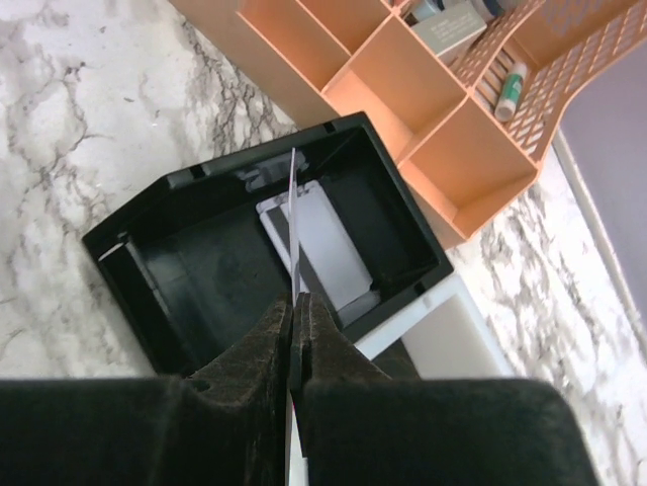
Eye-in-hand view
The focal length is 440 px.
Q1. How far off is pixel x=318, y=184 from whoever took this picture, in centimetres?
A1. About 33.4 centimeters

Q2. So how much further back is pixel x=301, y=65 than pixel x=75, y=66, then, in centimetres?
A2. About 6.1 centimeters

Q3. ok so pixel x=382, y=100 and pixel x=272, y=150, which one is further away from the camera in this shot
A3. Pixel x=382, y=100

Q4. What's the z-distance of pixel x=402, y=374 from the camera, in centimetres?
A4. About 32.6 centimeters

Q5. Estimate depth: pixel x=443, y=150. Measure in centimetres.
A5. About 37.2 centimeters

